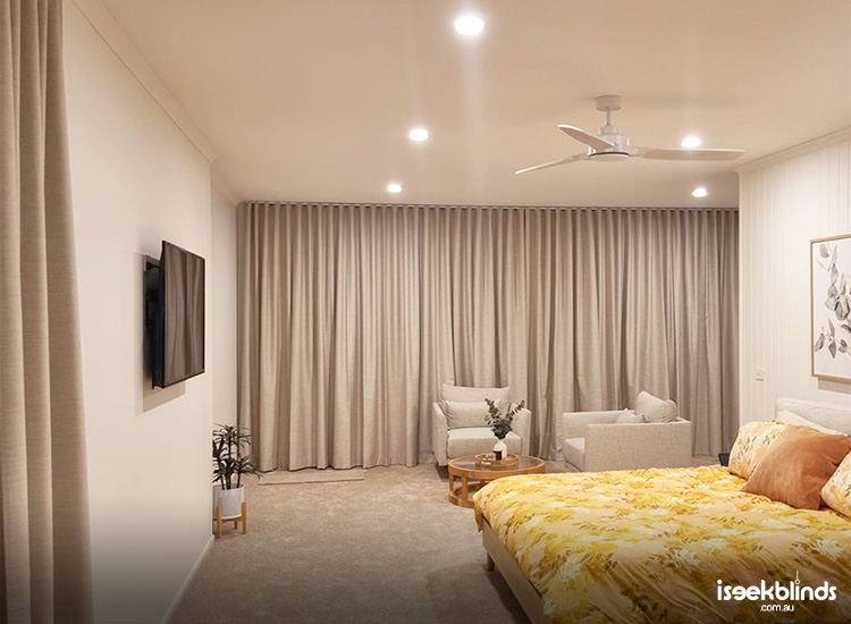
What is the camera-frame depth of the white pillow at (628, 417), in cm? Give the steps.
Edge pixels: (615, 419), (644, 418)
True size across the view ≈ 25.4 cm
Size in pixels = sqrt((644 - 615)^2 + (419 - 418)^2) = 29 px
Focal length ≈ 690 px
Distance = focal length * true size / size in pixels = 690 * 25.4 / 29 = 604.3 cm
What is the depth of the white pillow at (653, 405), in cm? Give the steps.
Edge pixels: (635, 403), (677, 417)
True size across the view ≈ 36.5 cm
Size in pixels = sqrt((677 - 635)^2 + (417 - 403)^2) = 44 px
Distance = focal length * true size / size in pixels = 690 * 36.5 / 44 = 572.4 cm
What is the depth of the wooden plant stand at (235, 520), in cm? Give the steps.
Edge pixels: (217, 505), (217, 539)
True size across the view ≈ 23.4 cm
Size in pixels = 539 - 505 = 34 px
Distance = focal length * true size / size in pixels = 690 * 23.4 / 34 = 474.9 cm
